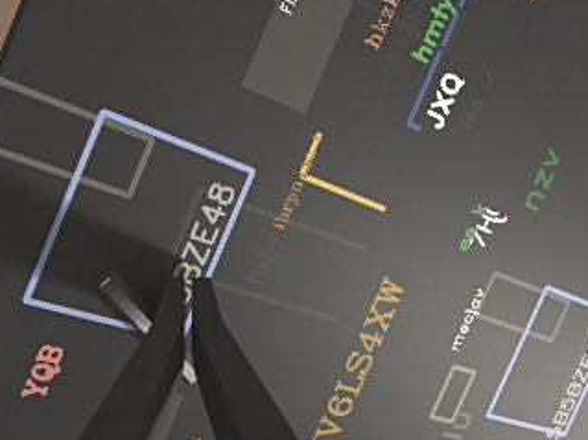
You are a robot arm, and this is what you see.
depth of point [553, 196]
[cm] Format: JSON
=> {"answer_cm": 22.6}
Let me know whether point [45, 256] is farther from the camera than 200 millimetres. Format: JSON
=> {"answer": false}
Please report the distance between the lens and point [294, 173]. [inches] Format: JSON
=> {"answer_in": 6.5}
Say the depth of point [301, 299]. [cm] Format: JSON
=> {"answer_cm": 18.2}
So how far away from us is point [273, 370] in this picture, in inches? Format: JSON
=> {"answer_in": 7.3}
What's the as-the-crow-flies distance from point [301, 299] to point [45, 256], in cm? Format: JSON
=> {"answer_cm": 8.8}
